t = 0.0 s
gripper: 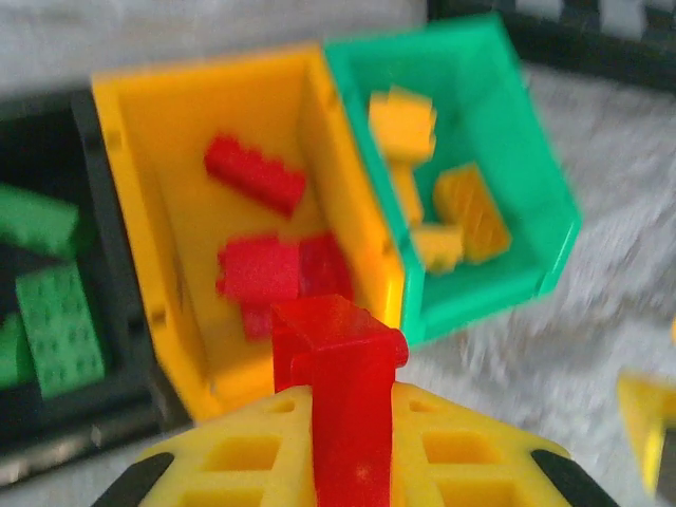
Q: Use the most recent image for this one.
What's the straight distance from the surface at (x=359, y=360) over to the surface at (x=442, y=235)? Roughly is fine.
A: About 0.20 m apart.
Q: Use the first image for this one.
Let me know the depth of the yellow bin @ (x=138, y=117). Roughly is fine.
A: 0.22 m.
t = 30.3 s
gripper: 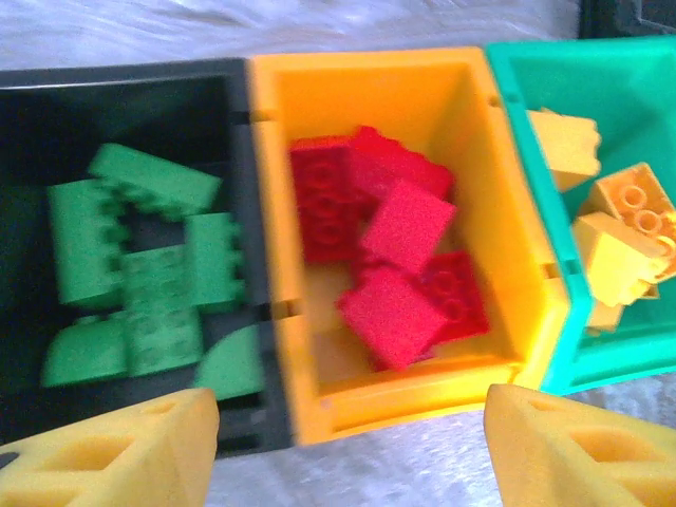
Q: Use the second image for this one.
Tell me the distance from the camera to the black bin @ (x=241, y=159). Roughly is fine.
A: 0.18 m or so.
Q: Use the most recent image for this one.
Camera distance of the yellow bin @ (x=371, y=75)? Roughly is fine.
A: Roughly 0.21 m from the viewpoint.
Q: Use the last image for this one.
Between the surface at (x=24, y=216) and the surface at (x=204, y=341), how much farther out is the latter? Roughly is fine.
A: My estimate is 0.04 m.
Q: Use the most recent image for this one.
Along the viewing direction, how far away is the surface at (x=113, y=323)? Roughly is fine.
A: Close to 0.21 m.
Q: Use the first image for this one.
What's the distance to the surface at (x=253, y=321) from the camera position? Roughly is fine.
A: It's 0.25 m away.
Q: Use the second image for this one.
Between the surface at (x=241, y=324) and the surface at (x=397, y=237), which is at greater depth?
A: The surface at (x=241, y=324), by depth.
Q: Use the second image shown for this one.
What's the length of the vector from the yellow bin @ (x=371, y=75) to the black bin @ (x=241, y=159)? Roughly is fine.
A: Around 0.08 m.
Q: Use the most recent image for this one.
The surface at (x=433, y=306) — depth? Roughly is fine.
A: Depth: 0.19 m.
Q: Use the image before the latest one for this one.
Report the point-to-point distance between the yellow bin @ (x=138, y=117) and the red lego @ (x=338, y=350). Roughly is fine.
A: Straight line: 0.20 m.
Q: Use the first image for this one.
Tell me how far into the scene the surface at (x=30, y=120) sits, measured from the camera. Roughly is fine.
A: Estimated at 0.20 m.
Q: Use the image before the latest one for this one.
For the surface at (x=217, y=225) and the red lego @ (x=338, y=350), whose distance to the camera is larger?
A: The surface at (x=217, y=225) lies farther out.
